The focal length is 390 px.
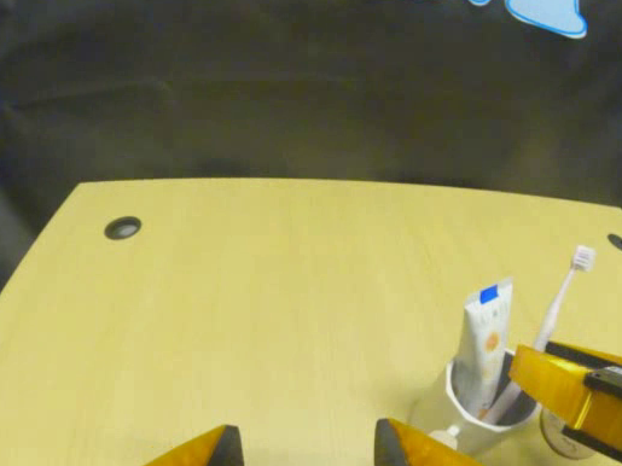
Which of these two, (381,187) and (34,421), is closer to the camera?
(34,421)

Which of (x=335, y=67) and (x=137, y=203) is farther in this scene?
(x=137, y=203)

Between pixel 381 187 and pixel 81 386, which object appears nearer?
pixel 81 386

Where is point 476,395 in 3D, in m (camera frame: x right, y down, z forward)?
(0.135, 0.145, 0.265)

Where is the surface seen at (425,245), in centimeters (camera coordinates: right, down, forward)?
(18.4, 2.1, 59.9)

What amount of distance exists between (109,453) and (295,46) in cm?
66.4

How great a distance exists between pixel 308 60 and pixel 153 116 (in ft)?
0.928

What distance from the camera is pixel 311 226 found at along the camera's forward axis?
2.047 feet

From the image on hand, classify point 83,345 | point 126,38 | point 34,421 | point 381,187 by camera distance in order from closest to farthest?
point 34,421
point 83,345
point 126,38
point 381,187

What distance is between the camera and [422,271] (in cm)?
54.2

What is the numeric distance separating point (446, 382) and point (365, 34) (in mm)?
571

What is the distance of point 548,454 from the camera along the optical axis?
281mm

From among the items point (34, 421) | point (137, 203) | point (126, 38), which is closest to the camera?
point (34, 421)

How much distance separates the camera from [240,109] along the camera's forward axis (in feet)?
2.035

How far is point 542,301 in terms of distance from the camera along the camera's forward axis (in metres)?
0.493

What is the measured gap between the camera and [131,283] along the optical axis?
0.489 metres

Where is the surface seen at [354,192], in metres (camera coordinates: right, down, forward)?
(0.083, -0.089, 0.731)

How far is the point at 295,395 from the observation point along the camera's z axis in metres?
0.359

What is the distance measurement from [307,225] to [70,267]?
38.6 cm

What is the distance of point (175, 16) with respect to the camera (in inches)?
19.68

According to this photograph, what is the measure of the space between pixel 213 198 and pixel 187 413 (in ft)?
1.477

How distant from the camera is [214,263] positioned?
0.535m

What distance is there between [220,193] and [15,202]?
0.490 m
